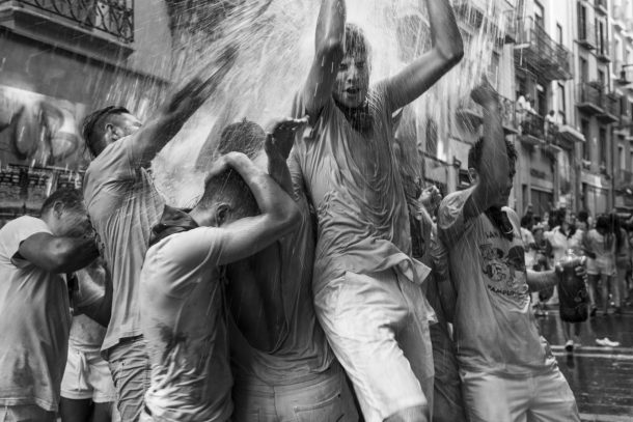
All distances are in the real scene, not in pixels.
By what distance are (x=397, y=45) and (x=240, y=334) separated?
1.51 metres

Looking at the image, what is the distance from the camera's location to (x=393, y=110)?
2.78 m

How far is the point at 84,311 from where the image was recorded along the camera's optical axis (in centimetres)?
371

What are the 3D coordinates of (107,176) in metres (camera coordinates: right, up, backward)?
(-0.82, 0.13, -2.93)

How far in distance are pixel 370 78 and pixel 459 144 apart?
129 cm

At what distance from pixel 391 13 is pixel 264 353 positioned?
1552 mm

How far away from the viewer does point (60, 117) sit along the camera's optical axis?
7164 mm

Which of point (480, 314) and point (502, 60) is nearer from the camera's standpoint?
point (480, 314)

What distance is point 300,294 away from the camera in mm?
2486

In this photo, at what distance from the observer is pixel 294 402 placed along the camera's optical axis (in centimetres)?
231

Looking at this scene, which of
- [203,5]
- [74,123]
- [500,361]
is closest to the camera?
[500,361]

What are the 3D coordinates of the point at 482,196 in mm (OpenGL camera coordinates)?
(706, 62, -3186)

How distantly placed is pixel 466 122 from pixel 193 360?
2.15m

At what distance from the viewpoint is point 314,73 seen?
7.97 ft

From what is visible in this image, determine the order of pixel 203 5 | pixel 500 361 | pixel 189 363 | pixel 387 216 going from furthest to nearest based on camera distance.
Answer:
1. pixel 203 5
2. pixel 500 361
3. pixel 387 216
4. pixel 189 363

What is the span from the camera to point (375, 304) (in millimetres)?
2424

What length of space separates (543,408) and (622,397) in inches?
134

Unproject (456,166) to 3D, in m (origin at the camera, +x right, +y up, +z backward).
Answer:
(0.78, 0.25, -4.19)

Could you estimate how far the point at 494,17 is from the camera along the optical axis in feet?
11.9

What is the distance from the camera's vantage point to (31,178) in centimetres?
838

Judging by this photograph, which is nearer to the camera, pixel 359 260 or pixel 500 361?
pixel 359 260

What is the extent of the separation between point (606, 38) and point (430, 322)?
20.2ft

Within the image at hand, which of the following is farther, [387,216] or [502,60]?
[502,60]
